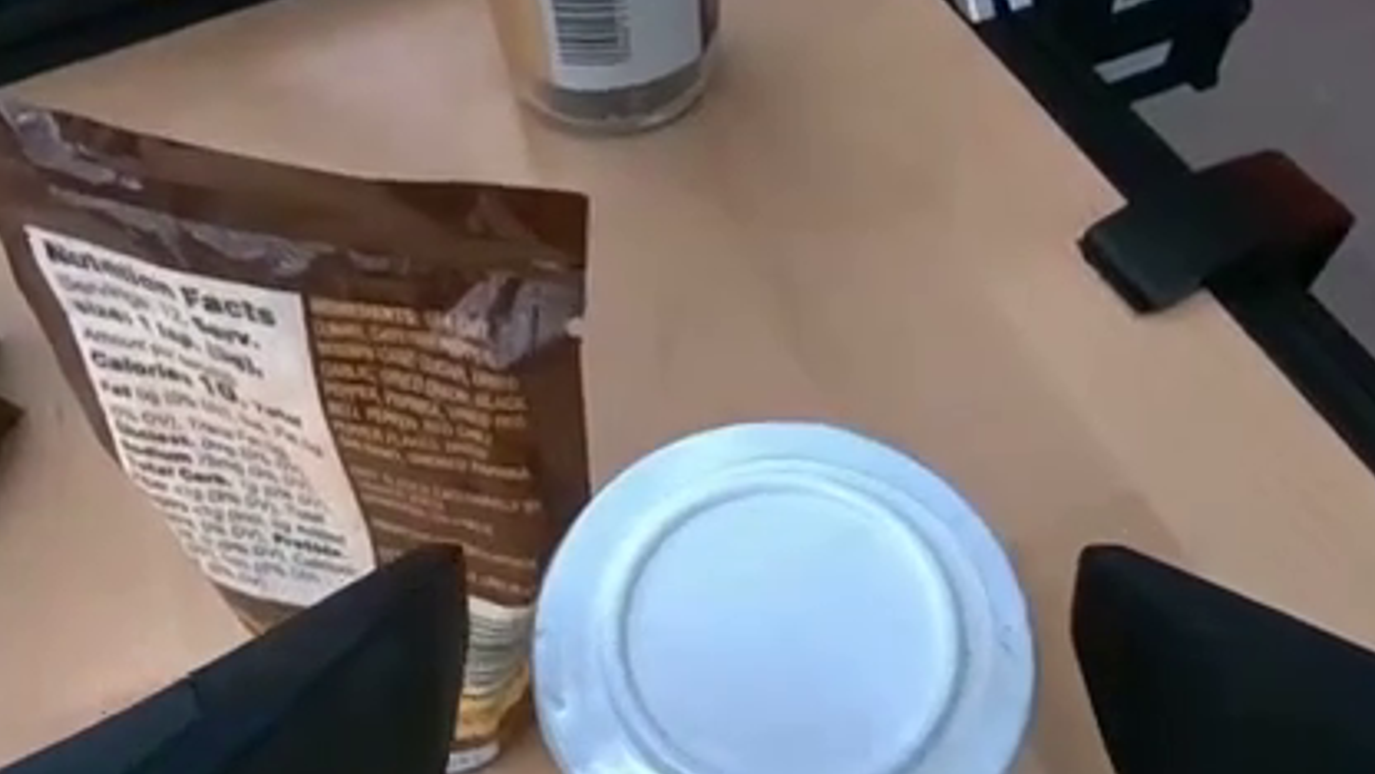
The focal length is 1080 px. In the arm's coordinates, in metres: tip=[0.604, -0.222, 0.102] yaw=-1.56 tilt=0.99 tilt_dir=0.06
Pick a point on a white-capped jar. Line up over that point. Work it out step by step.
White-capped jar: pixel (785, 656)
Where the gripper would land: (768, 607)
Offset right in the image: about 0.001 m
Offset up in the image: about -0.011 m
Image right, in the arm's axes = (cos(yaw), sin(yaw)) = (cos(-1.56), sin(-1.56)) = (0.011, -1.000)
Image up, in the arm's axes = (-sin(yaw), cos(yaw)) = (1.000, 0.011)
Move = offset right * image right + offset up * image up = 0.001 * (0.011, -1.000) + (-0.011) * (1.000, 0.011) = (-0.011, -0.001) m
Target = tip + move = (0.604, -0.222) + (-0.011, -0.001) = (0.593, -0.223) m
Distance to move = sqrt((-0.011)^2 + (-0.001)^2) = 0.011 m
Lined up before the move (within 0.02 m)? 0.011 < 0.02, so yes
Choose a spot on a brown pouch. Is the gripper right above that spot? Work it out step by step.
Brown pouch: pixel (318, 411)
Where the gripper would land: (768, 607)
Offset right in the image: about -0.054 m
Offset up in the image: about 0.031 m
Image right, in the arm's axes = (cos(yaw), sin(yaw)) = (cos(-1.56), sin(-1.56)) = (0.011, -1.000)
Image up, in the arm's axes = (-sin(yaw), cos(yaw)) = (1.000, 0.011)
Move = offset right * image right + offset up * image up = -0.054 * (0.011, -1.000) + 0.031 * (1.000, 0.011) = (0.030, 0.054) m
Target = tip + move = (0.604, -0.222) + (0.030, 0.054) = (0.634, -0.168) m
Distance to move = sqrt(0.030^2 + 0.054^2) = 0.062 m
Lined up (within 0.02 m)? 0.062 >= 0.02, so no
